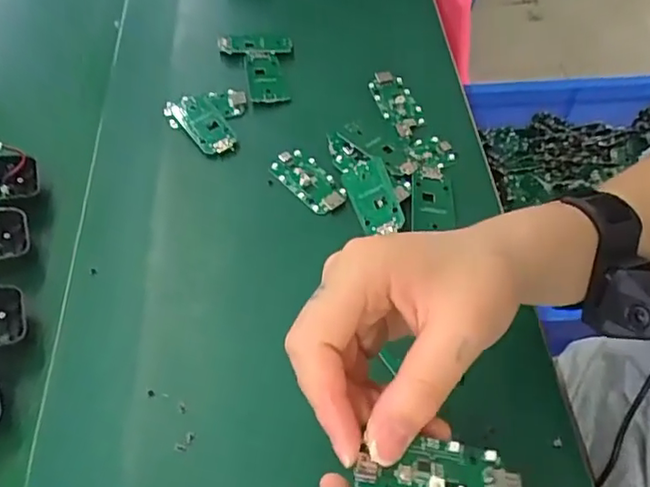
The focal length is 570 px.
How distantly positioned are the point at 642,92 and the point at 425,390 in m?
0.849

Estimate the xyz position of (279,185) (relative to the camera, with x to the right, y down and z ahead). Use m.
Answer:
(-0.033, -0.042, 0.420)

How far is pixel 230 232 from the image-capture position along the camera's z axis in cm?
40.1

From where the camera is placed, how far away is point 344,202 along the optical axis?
40.7 cm

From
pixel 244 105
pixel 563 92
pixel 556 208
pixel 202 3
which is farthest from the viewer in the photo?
pixel 563 92

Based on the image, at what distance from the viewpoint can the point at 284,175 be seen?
0.424 metres

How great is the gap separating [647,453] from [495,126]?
64.4cm

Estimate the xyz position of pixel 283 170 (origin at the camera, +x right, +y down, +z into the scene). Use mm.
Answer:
(-31, -54, 427)

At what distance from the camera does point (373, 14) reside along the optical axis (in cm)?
64.7

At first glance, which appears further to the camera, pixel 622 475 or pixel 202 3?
pixel 202 3

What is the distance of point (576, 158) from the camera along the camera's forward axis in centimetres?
87.5

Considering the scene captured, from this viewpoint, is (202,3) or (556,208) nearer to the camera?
(556,208)

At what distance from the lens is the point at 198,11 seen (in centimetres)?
57.1

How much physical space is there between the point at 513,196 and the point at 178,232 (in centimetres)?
54.7

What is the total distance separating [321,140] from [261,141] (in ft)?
0.151

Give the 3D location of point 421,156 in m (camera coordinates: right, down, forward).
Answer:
(0.073, -0.066, 0.436)

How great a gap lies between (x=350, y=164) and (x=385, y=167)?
2.8 centimetres

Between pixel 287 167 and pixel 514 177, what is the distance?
0.498 metres

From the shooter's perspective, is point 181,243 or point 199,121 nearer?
point 181,243

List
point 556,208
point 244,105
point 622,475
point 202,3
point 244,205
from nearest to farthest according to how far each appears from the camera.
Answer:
point 556,208 < point 622,475 < point 244,205 < point 244,105 < point 202,3

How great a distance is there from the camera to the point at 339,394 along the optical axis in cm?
20.3

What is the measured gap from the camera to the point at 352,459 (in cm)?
20.2

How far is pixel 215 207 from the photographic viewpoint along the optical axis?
1.340 ft
